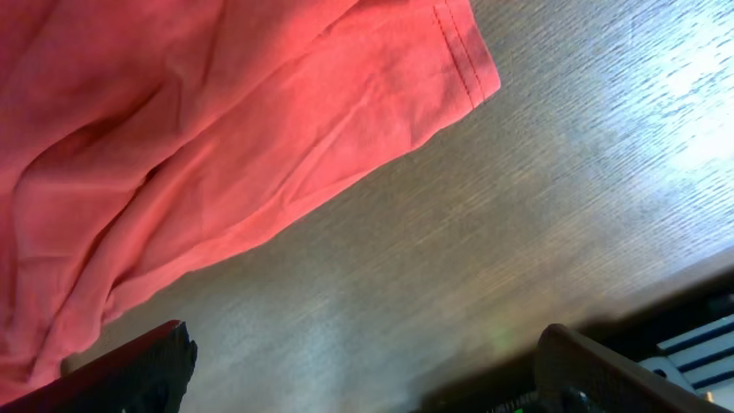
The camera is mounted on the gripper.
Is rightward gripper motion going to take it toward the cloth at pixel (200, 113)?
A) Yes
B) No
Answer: B
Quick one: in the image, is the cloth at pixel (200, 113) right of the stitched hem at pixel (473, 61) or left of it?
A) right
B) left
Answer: B
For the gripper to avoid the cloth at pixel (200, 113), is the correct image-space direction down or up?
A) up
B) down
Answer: B
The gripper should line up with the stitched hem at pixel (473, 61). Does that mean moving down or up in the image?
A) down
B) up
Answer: B
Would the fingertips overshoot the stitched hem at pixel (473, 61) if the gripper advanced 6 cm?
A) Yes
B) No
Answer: B
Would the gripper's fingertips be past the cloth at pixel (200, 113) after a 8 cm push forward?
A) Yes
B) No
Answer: B
